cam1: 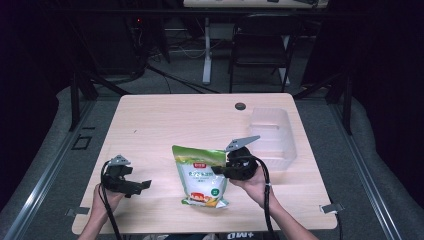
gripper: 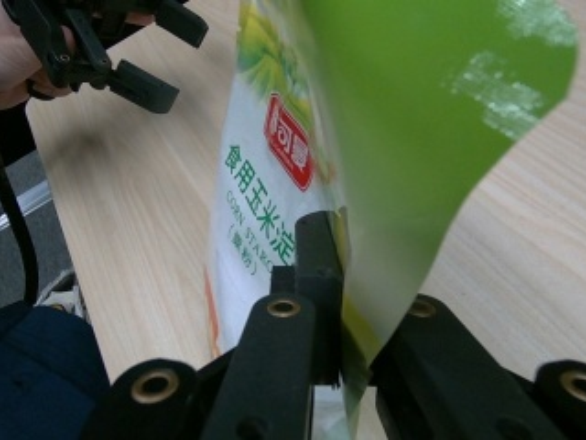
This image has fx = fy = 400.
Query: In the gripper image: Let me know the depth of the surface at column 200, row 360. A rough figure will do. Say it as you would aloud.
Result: twenty-four centimetres
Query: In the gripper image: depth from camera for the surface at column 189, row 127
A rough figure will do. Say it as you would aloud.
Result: thirty-four centimetres
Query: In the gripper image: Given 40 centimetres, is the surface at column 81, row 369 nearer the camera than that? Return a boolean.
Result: true
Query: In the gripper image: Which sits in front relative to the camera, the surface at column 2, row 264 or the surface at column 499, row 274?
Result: the surface at column 499, row 274
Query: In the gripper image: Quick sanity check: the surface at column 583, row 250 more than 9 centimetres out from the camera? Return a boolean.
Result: true
